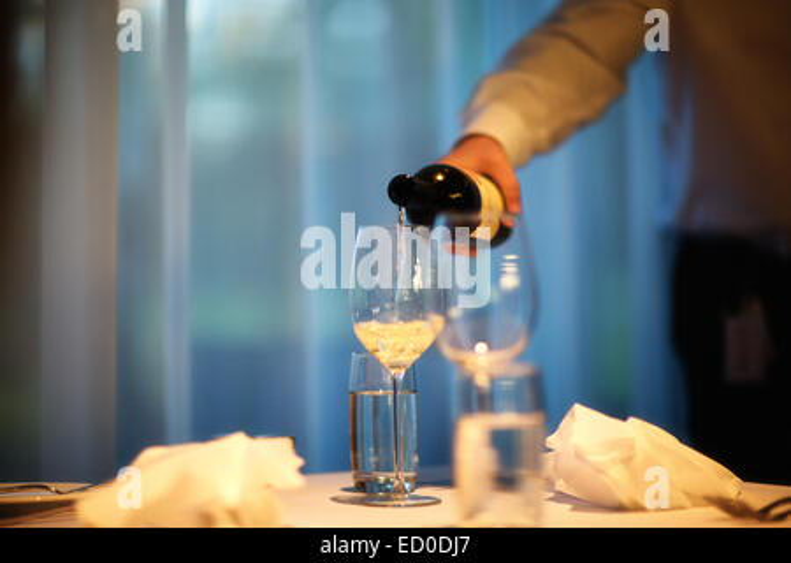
max dimension of the water glass at (500, 447) = 101 millimetres
length of the glass stem at (398, 437) = 102 millimetres
lens-to-water glass at (500, 447) distance = 797 millimetres
closest between the wine bottle at (450, 199) and the wine glass at (396, 319) = the wine glass
grip width for the glass stem at (398, 437) = 9 millimetres
grip width for the wine glass at (396, 319) = 73 millimetres
